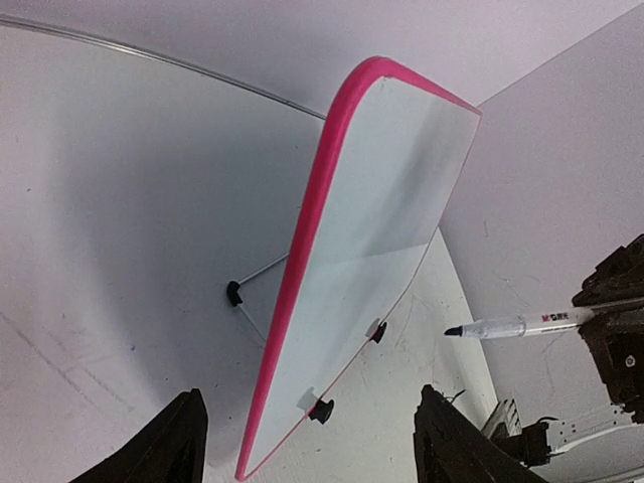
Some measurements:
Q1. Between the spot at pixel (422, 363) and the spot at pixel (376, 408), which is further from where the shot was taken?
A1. spot at pixel (422, 363)

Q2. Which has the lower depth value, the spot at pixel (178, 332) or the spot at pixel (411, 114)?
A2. spot at pixel (411, 114)

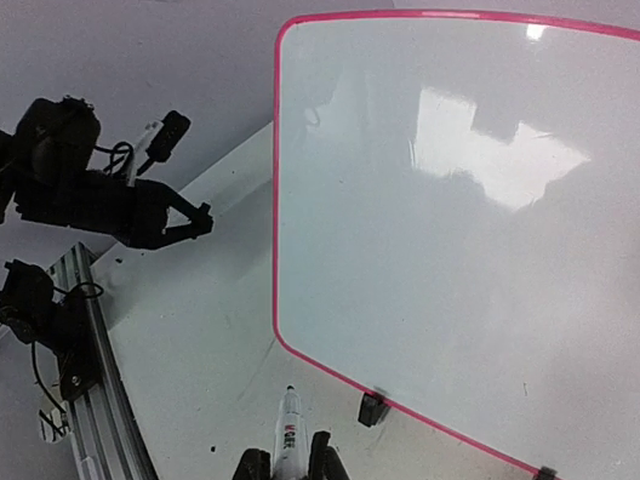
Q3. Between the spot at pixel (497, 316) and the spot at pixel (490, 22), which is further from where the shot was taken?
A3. spot at pixel (497, 316)

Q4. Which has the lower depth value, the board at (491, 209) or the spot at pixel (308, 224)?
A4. board at (491, 209)

